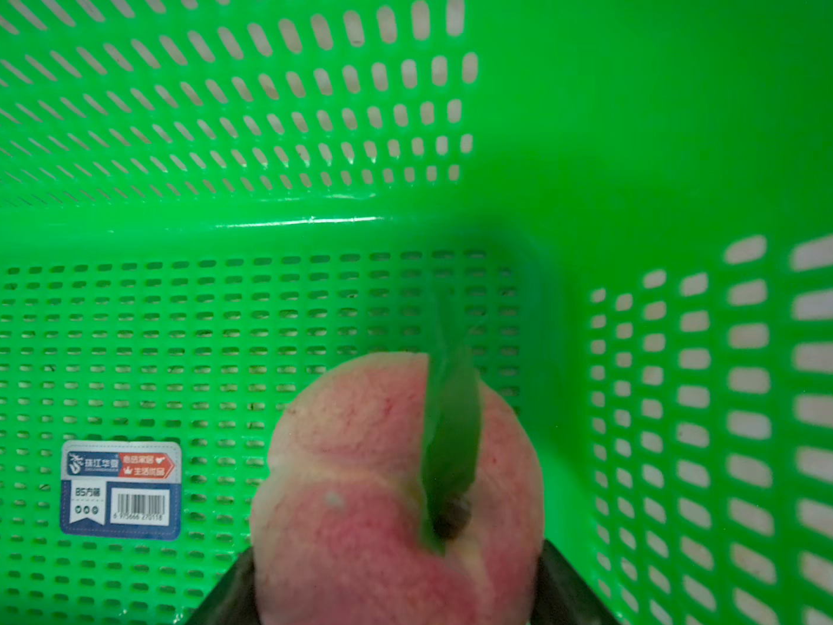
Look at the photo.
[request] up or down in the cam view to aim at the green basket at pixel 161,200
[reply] Up
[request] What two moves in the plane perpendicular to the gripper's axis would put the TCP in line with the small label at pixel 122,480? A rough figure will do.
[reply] 0.11 meters left, 0.03 meters down
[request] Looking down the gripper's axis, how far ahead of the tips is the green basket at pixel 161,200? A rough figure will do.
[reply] About 0.10 meters
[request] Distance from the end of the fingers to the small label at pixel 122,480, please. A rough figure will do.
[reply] About 0.13 meters
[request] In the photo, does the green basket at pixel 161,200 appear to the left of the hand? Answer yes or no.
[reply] Yes
